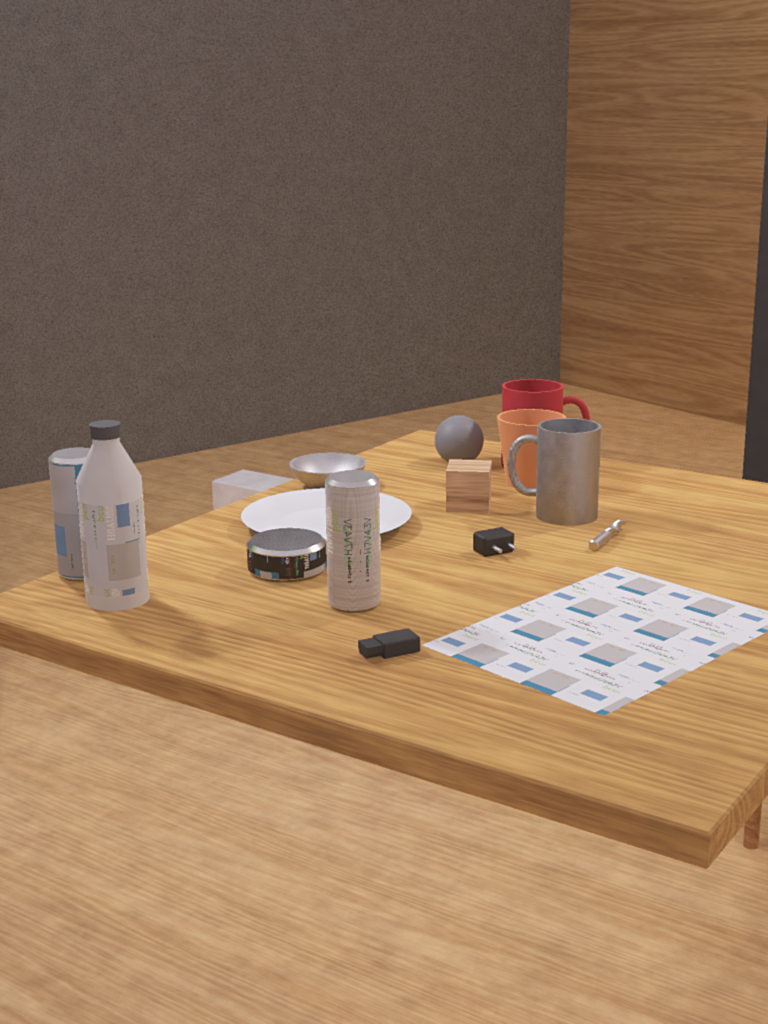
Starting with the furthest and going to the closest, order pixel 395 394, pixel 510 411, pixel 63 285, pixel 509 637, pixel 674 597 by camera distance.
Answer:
pixel 395 394, pixel 63 285, pixel 510 411, pixel 674 597, pixel 509 637

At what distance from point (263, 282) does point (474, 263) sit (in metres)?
1.05

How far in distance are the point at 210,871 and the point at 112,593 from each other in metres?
1.24

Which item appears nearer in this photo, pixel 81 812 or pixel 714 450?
pixel 81 812

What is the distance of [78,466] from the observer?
1.41m

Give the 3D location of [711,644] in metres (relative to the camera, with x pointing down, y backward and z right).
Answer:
(0.122, -1.272, 0.303)

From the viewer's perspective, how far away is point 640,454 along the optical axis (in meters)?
5.11

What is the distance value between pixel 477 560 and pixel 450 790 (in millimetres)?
1332

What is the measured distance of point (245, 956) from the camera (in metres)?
2.23

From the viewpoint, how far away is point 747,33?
513.2 cm

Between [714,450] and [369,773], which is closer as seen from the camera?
[369,773]

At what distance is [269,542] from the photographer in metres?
1.46

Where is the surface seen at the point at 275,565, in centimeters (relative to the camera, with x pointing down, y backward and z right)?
(5.6, -143.1, -11.3)

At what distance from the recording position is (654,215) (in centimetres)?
566.0

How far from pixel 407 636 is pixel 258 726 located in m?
0.17

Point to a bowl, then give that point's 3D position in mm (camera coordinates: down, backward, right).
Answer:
[323, 466], at (-60, -1807, -79)

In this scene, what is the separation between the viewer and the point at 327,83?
517.8 cm

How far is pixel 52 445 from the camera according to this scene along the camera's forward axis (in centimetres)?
484.8
